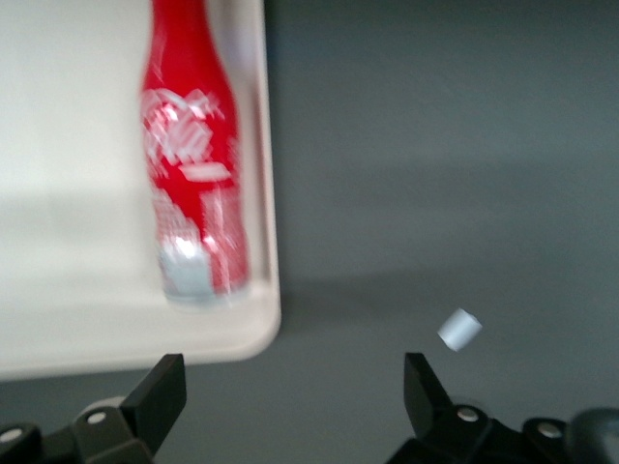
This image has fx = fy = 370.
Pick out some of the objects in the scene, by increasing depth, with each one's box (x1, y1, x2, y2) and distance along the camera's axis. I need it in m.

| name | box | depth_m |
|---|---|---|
| red bottle | [140, 0, 249, 301] | 0.188 |
| white tray | [0, 0, 280, 379] | 0.247 |
| small white block | [438, 308, 483, 352] | 0.294 |

